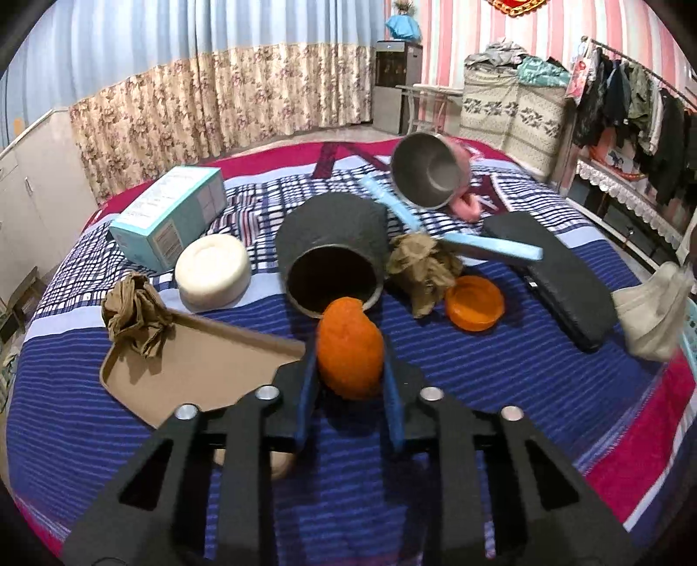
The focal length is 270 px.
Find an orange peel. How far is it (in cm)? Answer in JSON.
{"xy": [350, 348], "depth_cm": 9.7}
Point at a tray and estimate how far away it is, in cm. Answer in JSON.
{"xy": [209, 370], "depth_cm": 13.6}
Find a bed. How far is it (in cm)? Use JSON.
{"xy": [501, 383], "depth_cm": 12.9}
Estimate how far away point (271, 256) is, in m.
0.208
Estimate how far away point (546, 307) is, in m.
0.168
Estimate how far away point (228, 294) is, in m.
0.171
